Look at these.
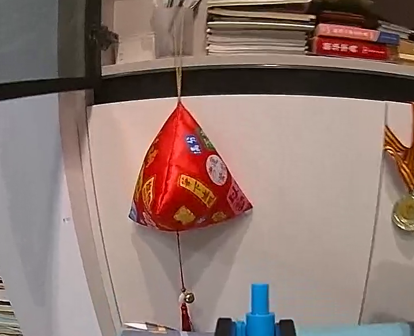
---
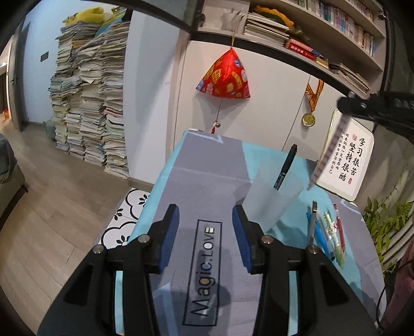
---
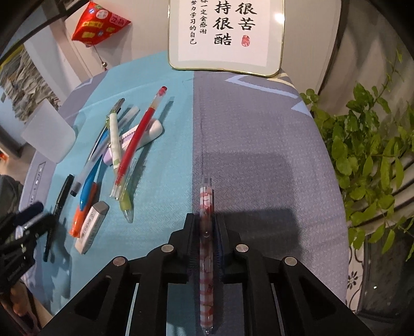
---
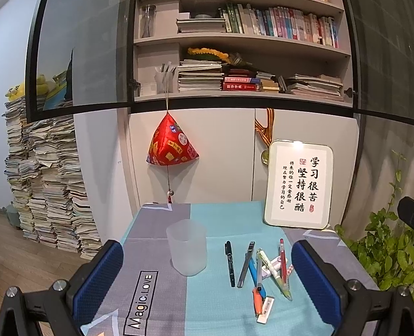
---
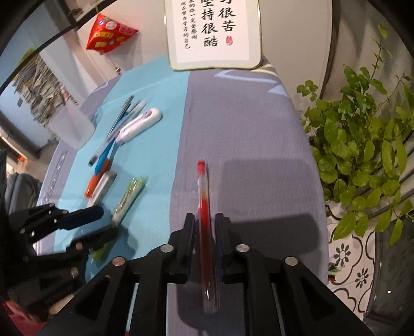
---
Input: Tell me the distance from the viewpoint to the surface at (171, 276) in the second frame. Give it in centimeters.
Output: Looks like 15.9 cm.
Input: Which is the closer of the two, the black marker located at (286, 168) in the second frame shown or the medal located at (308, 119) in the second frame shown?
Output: That would be the black marker.
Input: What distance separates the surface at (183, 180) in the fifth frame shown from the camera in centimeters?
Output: The camera is 16.5 cm from the surface at (183, 180) in the fifth frame shown.
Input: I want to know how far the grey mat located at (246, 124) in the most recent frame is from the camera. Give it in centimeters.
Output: 17.9 cm from the camera.
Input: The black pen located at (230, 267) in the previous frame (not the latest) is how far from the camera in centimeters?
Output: Close to 38.3 cm.
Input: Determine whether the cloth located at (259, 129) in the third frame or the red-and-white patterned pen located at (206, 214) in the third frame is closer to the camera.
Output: The red-and-white patterned pen is nearer.
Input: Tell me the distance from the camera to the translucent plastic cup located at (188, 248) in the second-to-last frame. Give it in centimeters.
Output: It's 34.3 cm away.
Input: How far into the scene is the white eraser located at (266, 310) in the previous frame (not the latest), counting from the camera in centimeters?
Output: Maybe 26.6 cm.
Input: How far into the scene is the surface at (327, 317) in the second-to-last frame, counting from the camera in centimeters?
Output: Somewhere near 5.5 cm.
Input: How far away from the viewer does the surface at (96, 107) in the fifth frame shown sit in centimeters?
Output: It's about 32.9 cm away.
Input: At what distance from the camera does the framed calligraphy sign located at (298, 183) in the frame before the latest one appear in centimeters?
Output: I'd estimate 52.2 cm.
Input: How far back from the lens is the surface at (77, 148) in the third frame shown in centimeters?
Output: I'd estimate 19.4 cm.
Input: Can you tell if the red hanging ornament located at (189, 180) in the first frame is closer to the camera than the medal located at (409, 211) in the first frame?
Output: Yes.
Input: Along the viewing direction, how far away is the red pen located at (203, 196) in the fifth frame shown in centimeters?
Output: I'd say 14.5 cm.
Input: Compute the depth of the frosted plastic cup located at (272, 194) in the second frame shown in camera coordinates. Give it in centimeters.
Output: I'd estimate 19.0 cm.
